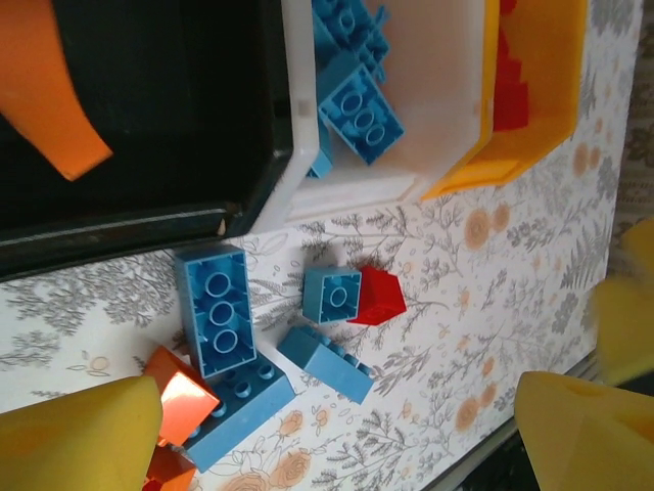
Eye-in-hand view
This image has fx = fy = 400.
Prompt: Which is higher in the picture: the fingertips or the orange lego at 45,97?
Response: the orange lego at 45,97

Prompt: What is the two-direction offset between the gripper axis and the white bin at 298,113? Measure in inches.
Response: left by 0.6 inches, up by 2.0 inches

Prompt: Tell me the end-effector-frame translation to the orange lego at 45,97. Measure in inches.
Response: left by 4.0 inches, up by 2.3 inches, forward by 3.0 inches

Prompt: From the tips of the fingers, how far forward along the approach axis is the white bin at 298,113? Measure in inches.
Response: 3.4 inches

